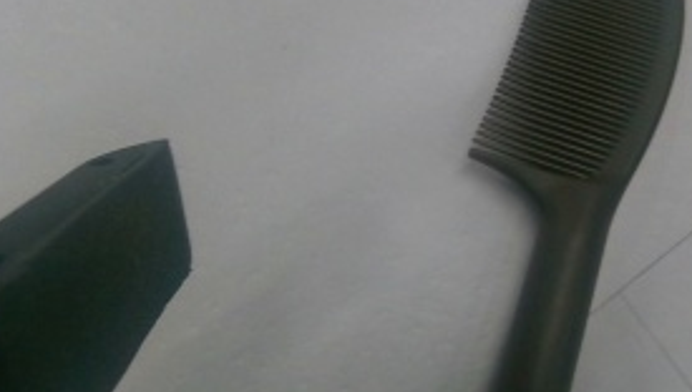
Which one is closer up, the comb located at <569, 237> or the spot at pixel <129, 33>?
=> The comb located at <569, 237>, it seems.
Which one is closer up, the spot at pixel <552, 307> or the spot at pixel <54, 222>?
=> The spot at pixel <54, 222>, it seems.
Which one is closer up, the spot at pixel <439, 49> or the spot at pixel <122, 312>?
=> The spot at pixel <122, 312>, it seems.
